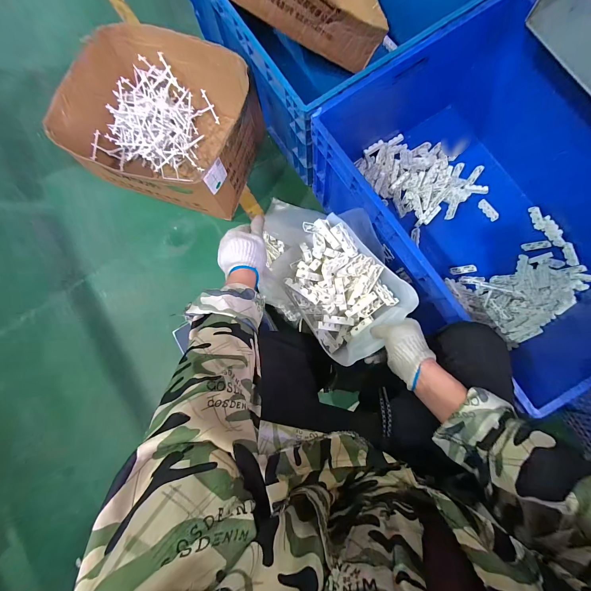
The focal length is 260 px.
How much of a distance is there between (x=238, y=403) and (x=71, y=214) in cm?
115.5

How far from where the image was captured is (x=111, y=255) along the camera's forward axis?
39.30 inches

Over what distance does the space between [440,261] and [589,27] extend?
0.581m

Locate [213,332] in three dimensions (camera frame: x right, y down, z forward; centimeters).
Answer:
(-10.9, 4.9, 34.8)

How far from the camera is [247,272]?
0.460m

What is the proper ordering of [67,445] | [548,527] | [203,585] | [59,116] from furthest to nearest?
1. [67,445]
2. [59,116]
3. [548,527]
4. [203,585]

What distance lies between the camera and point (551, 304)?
32.02 inches

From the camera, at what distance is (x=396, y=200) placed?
90.8 cm

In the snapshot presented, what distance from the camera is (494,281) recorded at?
0.851 m

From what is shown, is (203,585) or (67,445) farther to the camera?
(67,445)

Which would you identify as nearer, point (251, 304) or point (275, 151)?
point (251, 304)

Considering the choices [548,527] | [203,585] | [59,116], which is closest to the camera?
[203,585]

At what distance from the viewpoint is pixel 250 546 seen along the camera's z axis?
0.186 m

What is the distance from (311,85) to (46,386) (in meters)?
1.573

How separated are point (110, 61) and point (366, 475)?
55.06 inches

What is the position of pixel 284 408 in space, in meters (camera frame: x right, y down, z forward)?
(-0.019, 0.203, 0.473)

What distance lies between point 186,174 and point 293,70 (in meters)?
0.557

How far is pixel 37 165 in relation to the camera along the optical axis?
102.9 centimetres

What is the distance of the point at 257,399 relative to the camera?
0.355m

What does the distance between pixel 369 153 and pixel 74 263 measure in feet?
3.833

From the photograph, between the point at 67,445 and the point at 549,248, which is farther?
the point at 67,445

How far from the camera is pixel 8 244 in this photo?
1055 mm

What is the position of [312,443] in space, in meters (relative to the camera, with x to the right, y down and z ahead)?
(0.025, 0.218, 0.387)
